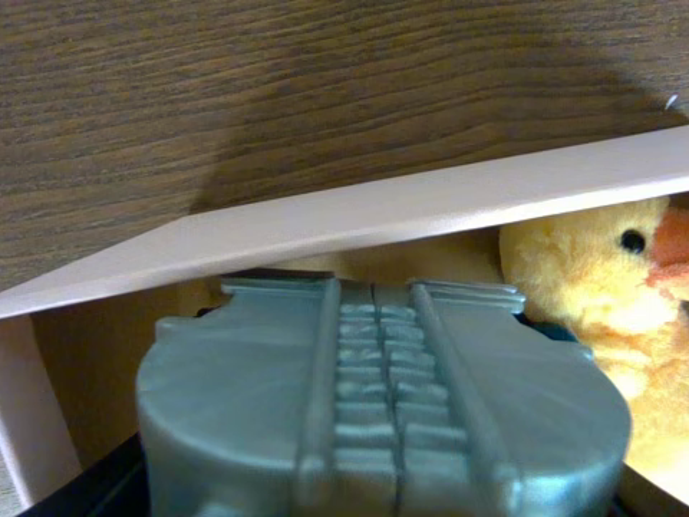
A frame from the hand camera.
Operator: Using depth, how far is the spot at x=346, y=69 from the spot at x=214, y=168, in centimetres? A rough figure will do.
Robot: 6 cm
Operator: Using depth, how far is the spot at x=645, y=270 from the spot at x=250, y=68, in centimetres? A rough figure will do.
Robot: 13 cm
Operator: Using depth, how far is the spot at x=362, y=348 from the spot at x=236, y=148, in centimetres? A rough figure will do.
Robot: 11 cm
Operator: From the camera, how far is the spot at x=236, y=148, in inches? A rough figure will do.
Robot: 6 in
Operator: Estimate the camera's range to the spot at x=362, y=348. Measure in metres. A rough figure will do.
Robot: 0.08 m
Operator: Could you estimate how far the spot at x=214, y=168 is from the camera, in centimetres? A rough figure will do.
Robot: 16 cm
